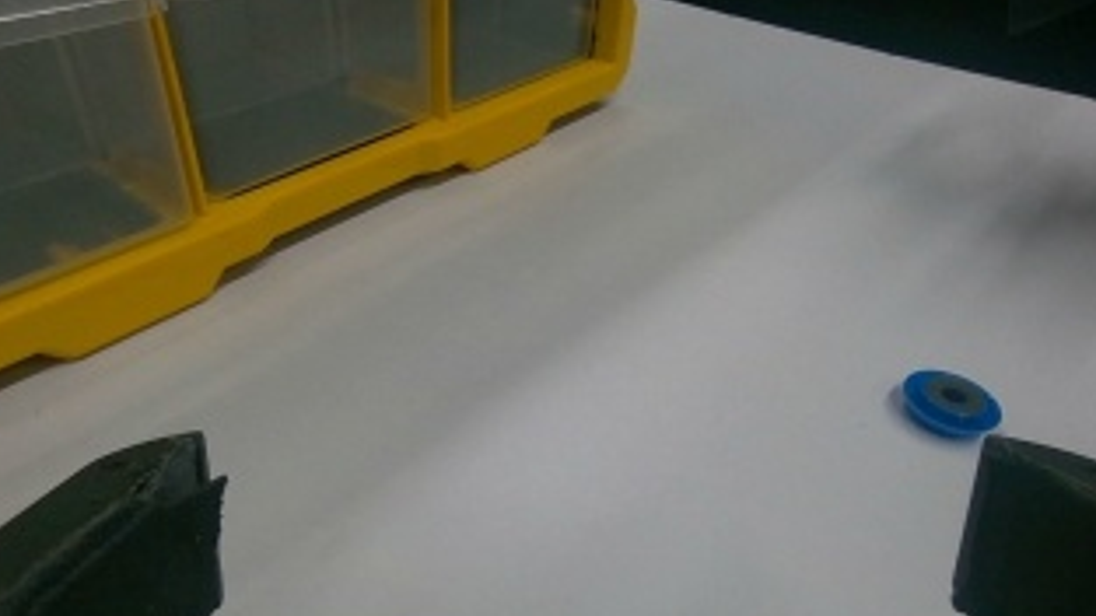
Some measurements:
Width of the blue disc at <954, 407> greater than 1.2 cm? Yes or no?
yes
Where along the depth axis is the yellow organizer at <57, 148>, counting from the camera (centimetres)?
Maybe 21.8 cm.
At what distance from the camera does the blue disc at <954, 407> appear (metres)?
The camera is 0.234 m from the blue disc at <954, 407>.
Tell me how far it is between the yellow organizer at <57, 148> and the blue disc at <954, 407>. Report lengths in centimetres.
Around 27.9 cm, point to point.
